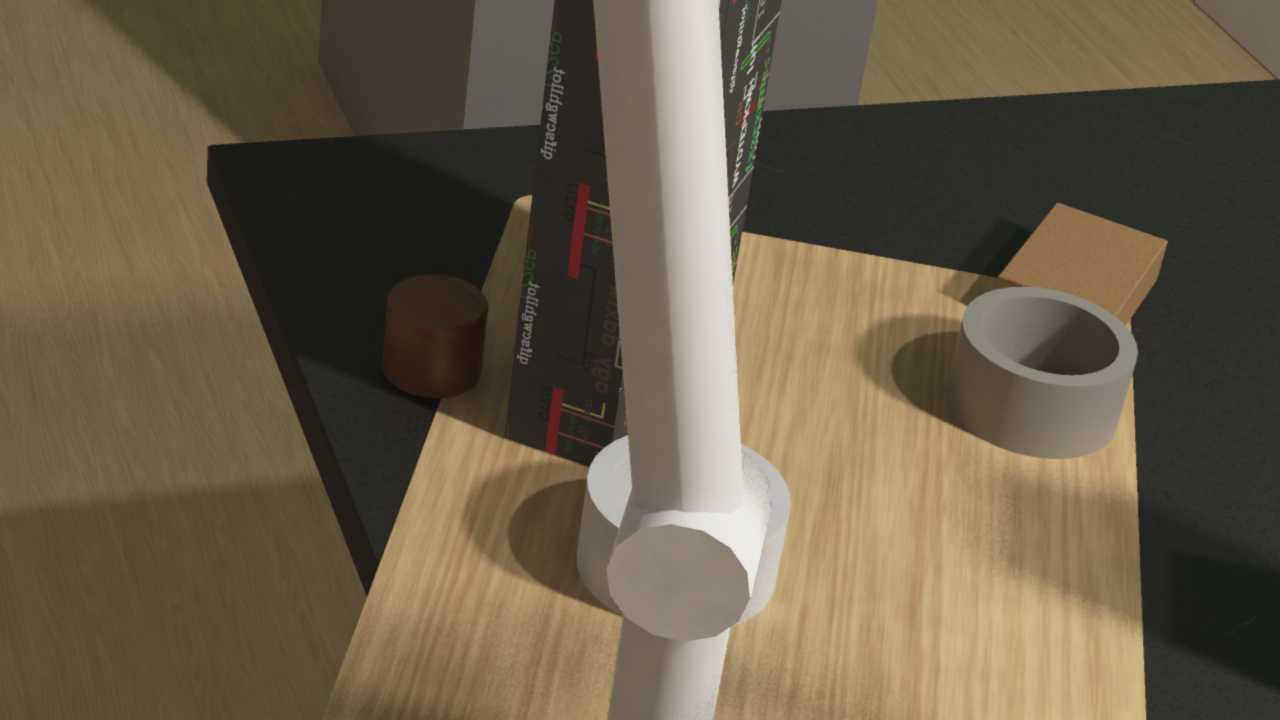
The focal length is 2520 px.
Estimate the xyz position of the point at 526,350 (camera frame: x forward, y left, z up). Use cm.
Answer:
(127.3, 5.7, 0.5)

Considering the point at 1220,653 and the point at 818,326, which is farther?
the point at 818,326

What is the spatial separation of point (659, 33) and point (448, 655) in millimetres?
432

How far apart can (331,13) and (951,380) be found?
167.6 cm

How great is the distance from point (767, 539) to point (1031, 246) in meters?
0.372

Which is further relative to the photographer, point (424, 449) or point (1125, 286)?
point (1125, 286)

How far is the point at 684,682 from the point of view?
96.6cm

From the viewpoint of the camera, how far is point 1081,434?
53.09 inches

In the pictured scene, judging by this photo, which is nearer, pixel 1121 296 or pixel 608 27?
pixel 608 27

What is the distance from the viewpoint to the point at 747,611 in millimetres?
1206

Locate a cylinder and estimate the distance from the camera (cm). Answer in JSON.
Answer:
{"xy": [434, 336], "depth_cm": 130.6}

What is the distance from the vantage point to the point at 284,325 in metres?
1.370

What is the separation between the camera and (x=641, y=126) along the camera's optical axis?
0.838 m

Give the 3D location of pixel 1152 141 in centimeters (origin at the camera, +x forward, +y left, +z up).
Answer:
(167.3, -34.1, 14.5)

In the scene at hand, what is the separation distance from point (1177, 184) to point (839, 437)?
40.2cm

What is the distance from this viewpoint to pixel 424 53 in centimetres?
255.6

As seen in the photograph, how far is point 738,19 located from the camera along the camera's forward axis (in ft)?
4.133

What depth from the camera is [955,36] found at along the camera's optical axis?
3.279m
